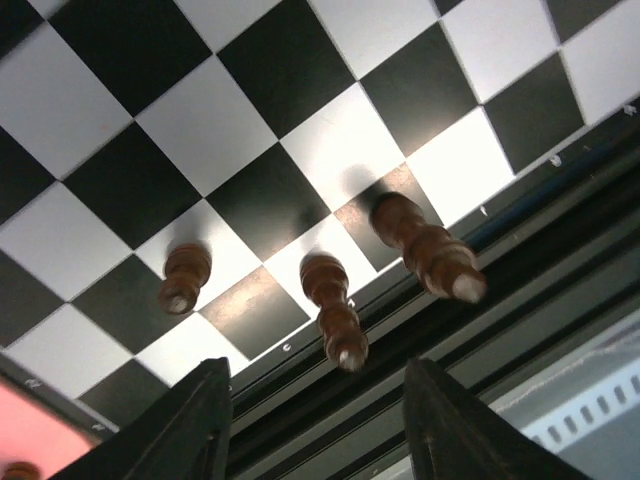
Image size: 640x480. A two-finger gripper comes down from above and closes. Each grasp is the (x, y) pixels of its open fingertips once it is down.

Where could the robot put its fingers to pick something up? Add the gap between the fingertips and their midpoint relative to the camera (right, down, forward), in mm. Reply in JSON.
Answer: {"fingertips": [[133, 252], [239, 282]], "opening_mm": 36, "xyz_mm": [-44, 9, 133]}

